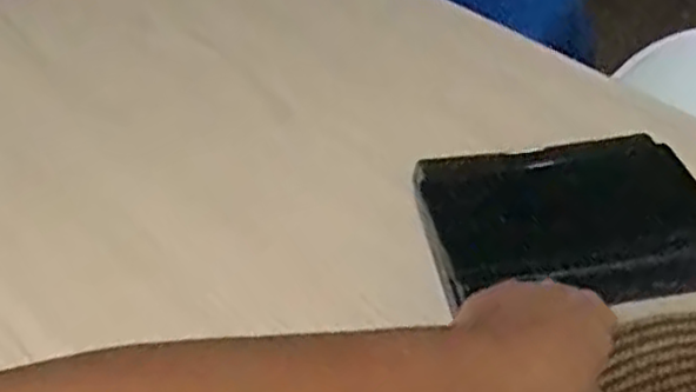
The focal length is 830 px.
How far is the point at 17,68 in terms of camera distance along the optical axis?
0.745 meters

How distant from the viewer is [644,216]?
1.581 feet

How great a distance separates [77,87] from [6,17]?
86 millimetres

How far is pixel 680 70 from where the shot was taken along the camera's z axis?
2.750 feet

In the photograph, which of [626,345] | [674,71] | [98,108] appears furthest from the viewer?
[674,71]

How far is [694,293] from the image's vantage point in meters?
0.490

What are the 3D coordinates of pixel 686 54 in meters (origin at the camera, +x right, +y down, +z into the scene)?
(0.342, -0.143, 0.839)

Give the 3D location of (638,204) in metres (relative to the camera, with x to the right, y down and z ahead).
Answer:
(0.170, 0.005, 0.486)

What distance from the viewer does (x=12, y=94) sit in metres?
0.749

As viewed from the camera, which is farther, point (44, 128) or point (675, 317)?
point (44, 128)

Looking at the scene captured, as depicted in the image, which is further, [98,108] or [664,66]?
[664,66]

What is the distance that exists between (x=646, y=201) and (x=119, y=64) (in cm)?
49.1

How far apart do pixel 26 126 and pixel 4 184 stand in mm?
57

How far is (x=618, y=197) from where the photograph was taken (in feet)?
1.614

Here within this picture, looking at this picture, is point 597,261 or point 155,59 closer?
point 597,261

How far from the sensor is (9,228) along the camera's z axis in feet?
2.469

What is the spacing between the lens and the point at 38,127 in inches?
29.57

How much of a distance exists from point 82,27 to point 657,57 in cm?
57.0

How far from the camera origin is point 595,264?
1.532ft

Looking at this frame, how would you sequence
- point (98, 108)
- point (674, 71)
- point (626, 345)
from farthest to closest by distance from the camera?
1. point (674, 71)
2. point (98, 108)
3. point (626, 345)

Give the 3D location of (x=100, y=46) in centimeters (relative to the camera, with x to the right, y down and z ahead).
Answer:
(-22.9, -13.8, 76.3)

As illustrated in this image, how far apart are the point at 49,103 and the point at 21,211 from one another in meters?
0.102

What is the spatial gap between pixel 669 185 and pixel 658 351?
9.9cm
